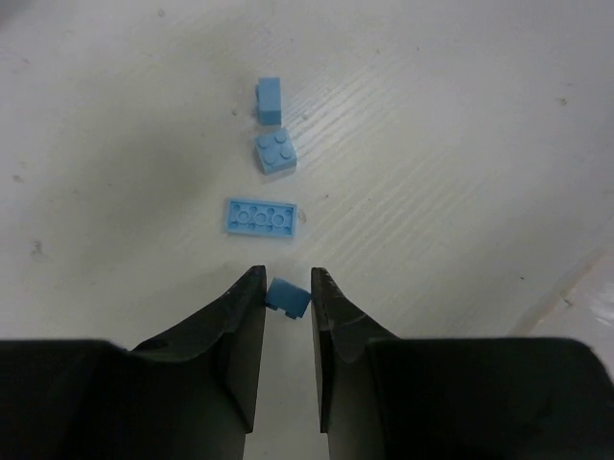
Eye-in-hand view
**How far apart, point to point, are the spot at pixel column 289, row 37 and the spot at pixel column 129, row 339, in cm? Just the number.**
16.2

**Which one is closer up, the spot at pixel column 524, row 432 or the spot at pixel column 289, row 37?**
spot at pixel column 524, row 432

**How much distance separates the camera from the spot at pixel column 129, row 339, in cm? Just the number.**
16.4

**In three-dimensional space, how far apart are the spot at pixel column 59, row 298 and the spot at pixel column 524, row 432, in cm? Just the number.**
18.6

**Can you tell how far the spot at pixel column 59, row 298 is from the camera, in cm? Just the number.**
16.4

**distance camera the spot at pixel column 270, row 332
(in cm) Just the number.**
16.9

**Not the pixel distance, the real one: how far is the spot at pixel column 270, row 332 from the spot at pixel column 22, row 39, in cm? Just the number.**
18.2

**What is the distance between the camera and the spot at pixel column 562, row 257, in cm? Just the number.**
18.3

